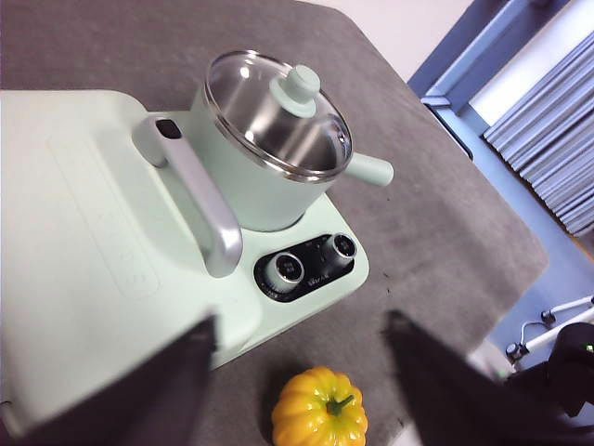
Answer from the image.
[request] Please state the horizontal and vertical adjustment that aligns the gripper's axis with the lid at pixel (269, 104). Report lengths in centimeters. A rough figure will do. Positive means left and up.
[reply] (+3, +4)
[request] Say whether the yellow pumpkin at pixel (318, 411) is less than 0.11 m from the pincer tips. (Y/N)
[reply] N.
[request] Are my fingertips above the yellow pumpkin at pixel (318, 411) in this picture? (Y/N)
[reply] Y.
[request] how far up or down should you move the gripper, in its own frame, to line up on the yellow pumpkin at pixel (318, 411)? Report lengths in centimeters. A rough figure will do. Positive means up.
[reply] -19
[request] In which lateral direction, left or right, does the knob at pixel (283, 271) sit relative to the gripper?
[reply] left
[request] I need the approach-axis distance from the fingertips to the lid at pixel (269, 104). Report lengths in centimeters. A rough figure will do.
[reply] 28
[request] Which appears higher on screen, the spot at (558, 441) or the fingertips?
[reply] The fingertips.
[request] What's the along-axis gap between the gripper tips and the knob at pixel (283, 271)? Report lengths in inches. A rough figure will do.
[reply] 9
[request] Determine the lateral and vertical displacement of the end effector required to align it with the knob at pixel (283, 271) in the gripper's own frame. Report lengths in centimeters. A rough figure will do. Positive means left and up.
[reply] (+2, -10)
